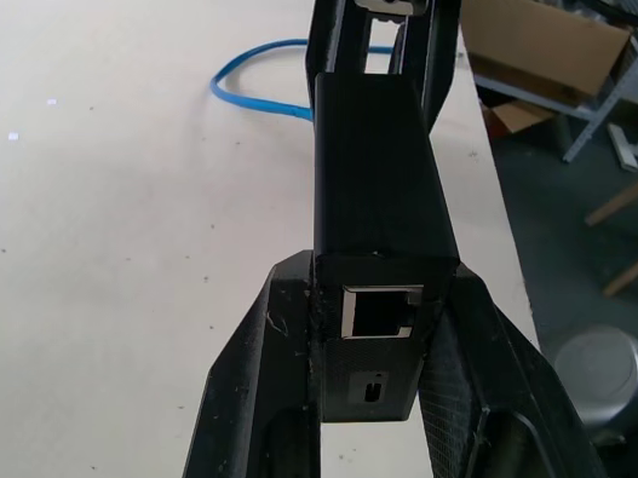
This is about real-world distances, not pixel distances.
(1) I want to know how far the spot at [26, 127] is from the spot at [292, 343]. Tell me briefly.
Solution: Roughly 258 mm in a straight line.
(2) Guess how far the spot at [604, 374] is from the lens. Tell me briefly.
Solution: 361 mm.
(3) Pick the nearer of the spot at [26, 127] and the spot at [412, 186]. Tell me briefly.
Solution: The spot at [412, 186], it seems.
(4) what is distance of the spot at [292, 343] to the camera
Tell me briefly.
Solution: 69 mm.
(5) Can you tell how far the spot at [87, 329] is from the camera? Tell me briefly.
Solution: It's roughly 194 mm from the lens.
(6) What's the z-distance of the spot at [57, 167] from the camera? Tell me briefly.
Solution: About 245 mm.
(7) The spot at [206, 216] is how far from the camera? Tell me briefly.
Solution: Roughly 245 mm from the viewpoint.
